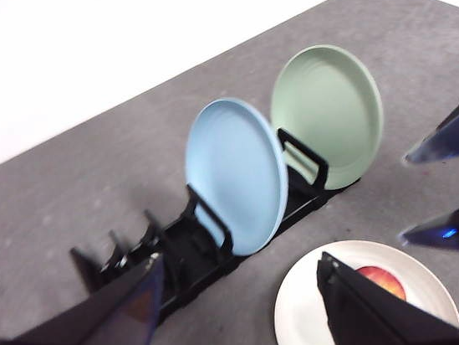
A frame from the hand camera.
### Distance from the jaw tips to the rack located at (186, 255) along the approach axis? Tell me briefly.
About 35 cm along the axis.

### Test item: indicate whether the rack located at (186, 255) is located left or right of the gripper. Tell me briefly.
left

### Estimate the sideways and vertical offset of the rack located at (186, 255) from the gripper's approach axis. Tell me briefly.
It's 8 cm left and 20 cm down.

